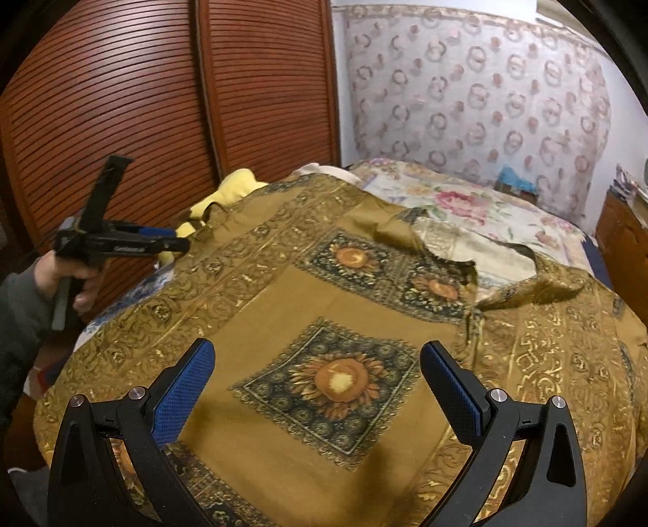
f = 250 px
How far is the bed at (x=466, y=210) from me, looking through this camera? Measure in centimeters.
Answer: Approximately 92.3 cm.
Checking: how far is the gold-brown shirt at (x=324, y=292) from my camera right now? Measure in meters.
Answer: Approximately 0.231 m.
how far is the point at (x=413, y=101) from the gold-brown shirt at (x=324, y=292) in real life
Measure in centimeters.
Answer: Approximately 202.3 cm.
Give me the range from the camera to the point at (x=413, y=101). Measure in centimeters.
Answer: Approximately 154.6 cm.
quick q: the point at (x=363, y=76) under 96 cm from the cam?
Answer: No.
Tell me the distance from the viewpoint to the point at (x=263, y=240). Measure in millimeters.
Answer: Approximately 271 mm.
